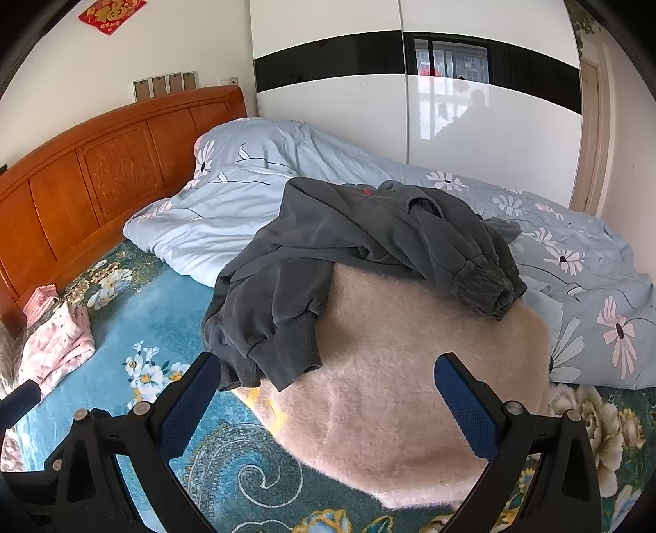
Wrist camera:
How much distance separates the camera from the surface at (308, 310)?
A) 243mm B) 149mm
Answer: A
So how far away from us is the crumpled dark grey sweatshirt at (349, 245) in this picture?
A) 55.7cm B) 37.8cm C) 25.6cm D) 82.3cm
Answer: C
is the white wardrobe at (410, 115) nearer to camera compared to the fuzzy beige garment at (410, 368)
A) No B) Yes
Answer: A
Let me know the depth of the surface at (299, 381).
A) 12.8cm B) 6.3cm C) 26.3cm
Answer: C
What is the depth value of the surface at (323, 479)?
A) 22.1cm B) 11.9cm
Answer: A
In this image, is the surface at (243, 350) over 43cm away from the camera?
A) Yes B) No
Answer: B
